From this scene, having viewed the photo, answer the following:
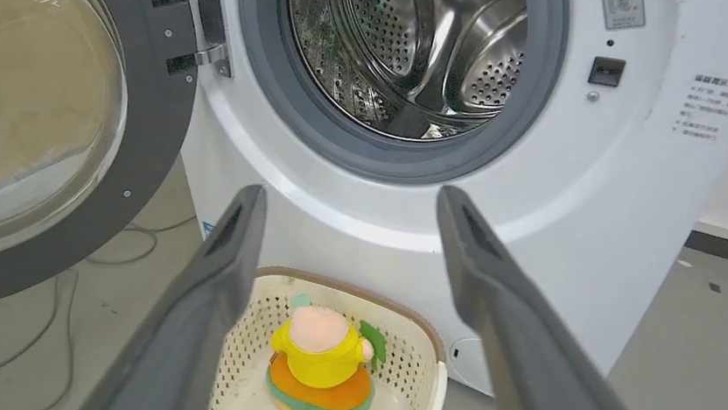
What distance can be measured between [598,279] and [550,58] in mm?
218

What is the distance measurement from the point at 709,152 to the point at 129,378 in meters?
0.40

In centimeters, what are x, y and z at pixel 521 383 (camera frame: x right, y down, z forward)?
(2.5, 2.8, 7.0)

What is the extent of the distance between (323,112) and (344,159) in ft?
0.27

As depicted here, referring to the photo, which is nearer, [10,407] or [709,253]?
[10,407]

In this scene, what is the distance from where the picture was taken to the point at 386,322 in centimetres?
57.6

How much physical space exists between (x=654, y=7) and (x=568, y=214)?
181 millimetres

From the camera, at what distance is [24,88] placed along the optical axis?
0.32m

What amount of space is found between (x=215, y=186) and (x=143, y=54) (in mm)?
245

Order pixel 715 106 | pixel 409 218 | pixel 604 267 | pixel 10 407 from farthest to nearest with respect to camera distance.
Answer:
pixel 10 407, pixel 409 218, pixel 604 267, pixel 715 106

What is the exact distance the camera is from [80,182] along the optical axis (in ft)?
1.24

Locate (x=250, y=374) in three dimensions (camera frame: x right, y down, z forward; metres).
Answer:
(-0.166, 0.248, 0.637)

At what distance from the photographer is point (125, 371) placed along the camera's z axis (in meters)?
0.06

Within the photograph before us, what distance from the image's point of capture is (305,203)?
22.45 inches

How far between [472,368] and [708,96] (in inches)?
16.45

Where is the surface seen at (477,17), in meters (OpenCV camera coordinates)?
(0.187, -0.307, 0.693)

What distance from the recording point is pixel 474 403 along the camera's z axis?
624 millimetres

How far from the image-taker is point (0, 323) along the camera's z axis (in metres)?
0.71

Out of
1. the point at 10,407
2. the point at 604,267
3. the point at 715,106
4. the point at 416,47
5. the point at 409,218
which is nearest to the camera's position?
the point at 715,106

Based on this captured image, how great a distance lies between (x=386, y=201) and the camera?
1.695 feet

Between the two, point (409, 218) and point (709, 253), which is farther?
point (709, 253)

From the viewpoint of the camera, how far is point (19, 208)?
0.36m

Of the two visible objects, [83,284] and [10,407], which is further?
[83,284]
